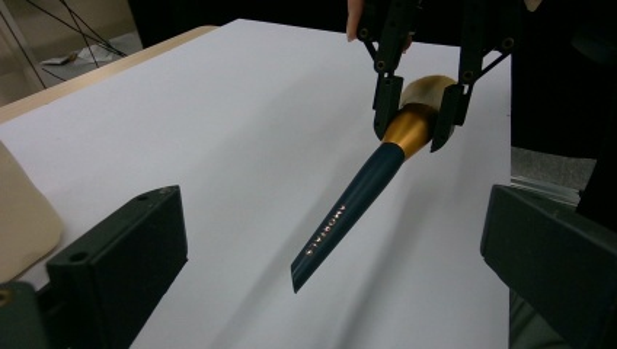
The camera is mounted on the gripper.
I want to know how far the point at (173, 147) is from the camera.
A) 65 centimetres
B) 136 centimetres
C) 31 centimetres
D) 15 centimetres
C) 31 centimetres

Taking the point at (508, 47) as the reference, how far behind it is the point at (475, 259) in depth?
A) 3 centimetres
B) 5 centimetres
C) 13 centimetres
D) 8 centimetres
B) 5 centimetres

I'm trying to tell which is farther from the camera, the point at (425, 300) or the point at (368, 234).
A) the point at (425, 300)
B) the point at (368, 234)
B) the point at (368, 234)

